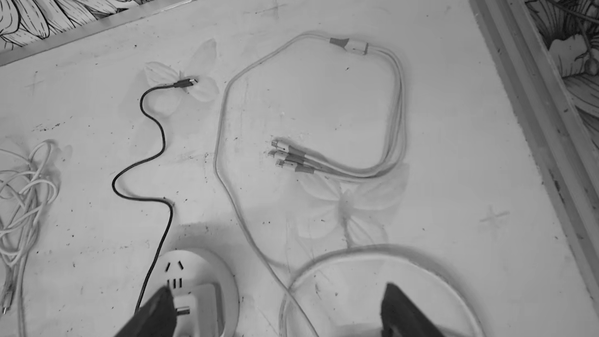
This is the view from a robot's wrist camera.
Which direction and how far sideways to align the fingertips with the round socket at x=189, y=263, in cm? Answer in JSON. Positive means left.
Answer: {"left_cm": 8.0}
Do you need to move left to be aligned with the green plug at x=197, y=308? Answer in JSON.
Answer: {"answer": true}
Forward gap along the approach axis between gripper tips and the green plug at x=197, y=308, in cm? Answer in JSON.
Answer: {"answer_cm": 6.9}
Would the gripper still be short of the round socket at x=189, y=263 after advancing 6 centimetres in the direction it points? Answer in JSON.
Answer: {"answer": true}
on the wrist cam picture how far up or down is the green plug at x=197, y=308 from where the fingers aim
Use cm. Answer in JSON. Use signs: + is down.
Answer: {"down_cm": 10.4}
